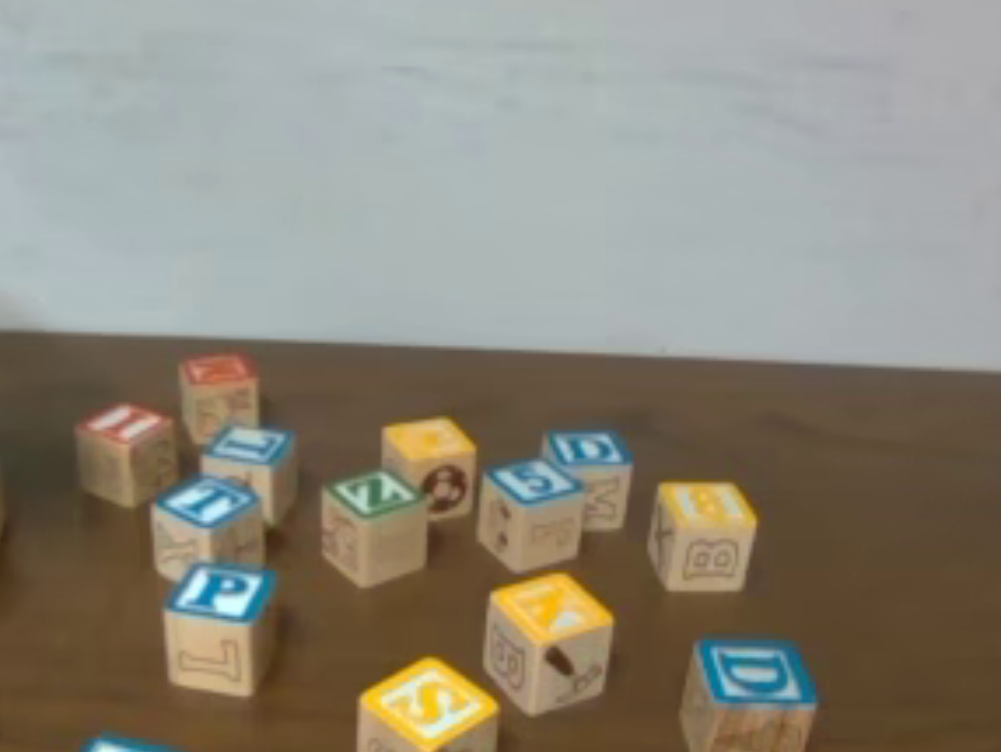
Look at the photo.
If the photo is rotated 180 degrees, on which side of the yellow-topped cube at (705, 512) does the yellow-faced cube at (425, 715) appear, left or right? -> Right
Which half of the picture would contain the yellow-topped cube at (705, 512), left or right, after a flip that keeps the left and right edges where they are? -> Right
